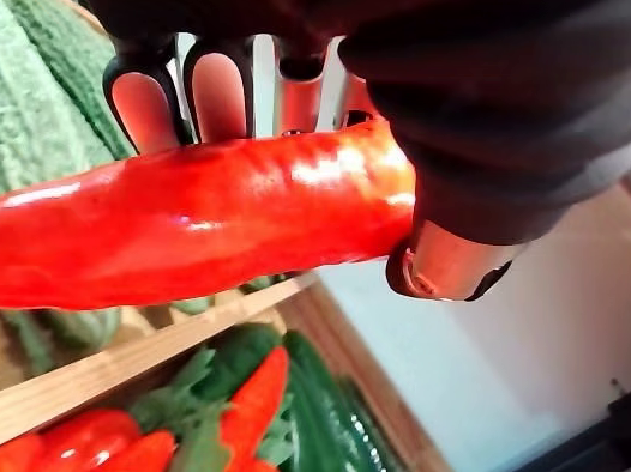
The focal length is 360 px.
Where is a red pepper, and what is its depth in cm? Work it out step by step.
Pixel: (186, 222)
Endpoints: (133, 158), (162, 302)
Span in pixels = √((162 − 133)² + (302 − 158)²) = 147 px
Real span ≈ 4.1 cm
Depth = focal length × real span / span in pixels = 360 × 4.1 / 147 = 10.0 cm
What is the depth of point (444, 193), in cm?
7.1
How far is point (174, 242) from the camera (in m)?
0.10
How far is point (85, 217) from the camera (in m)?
0.09
